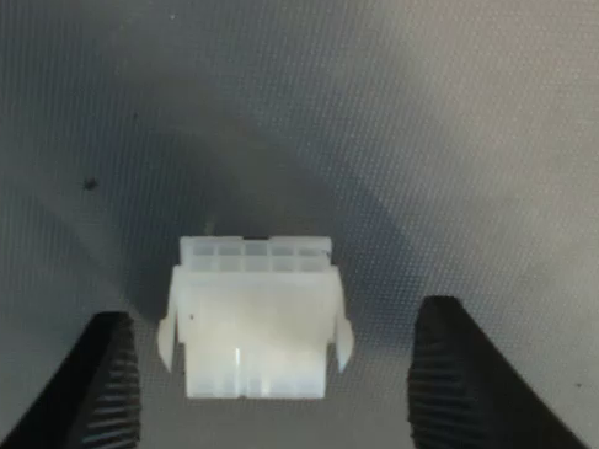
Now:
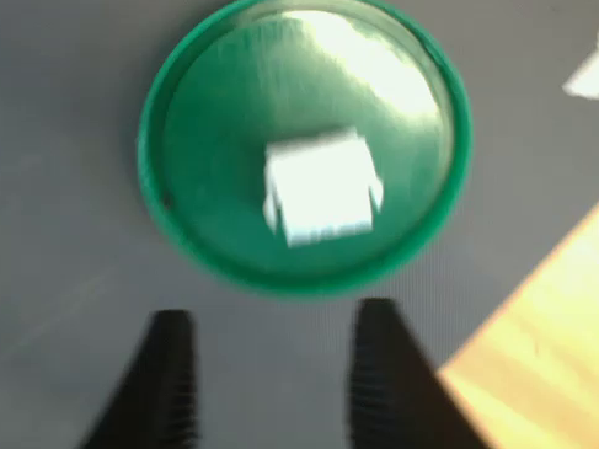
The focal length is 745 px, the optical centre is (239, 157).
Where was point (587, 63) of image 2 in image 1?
out of view
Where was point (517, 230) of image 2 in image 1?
out of view
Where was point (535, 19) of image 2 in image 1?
out of view
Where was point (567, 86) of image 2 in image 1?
out of view
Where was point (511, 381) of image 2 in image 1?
out of view
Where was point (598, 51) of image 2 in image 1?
out of view
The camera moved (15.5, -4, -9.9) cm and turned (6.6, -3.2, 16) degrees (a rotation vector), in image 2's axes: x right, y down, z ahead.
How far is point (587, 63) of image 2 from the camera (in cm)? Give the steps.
Same point in image 1: out of view, so can't triangulate
Estimated depth ≈ 20.7 cm
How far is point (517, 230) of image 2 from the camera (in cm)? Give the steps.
Same point in image 1: out of view, so can't triangulate
Estimated depth ≈ 22.1 cm
